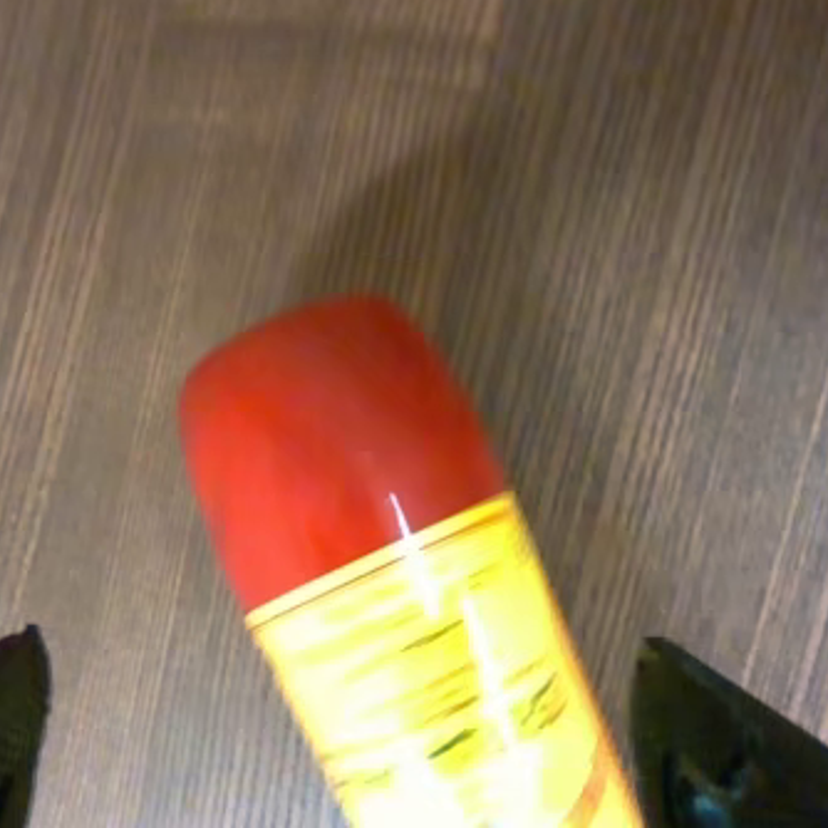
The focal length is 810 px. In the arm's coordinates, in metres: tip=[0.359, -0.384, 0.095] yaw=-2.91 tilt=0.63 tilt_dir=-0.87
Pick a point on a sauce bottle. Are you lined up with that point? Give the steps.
Sauce bottle: pixel (358, 504)
Spot straight below the gripper: (417, 615)
Offset right in the image ~ -0.010 m
Offset up in the image ~ 0.019 m
Image right, in the arm's axes = (cos(yaw), sin(yaw)) = (cos(-2.91), sin(-2.91)) = (-0.973, -0.230)
Image up, in the arm's axes = (-sin(yaw), cos(yaw)) = (0.230, -0.973)
Move = offset right * image right + offset up * image up = -0.010 * (-0.973, -0.230) + 0.019 * (0.230, -0.973) = (0.014, -0.016) m
New position = tip + move = (0.359, -0.384) + (0.014, -0.016) = (0.373, -0.400) m
Length of the move = sqrt(0.014**2 + (-0.016)**2) = 0.021 m
Lined up (within 0.02 m)? 0.021 >= 0.02, so no
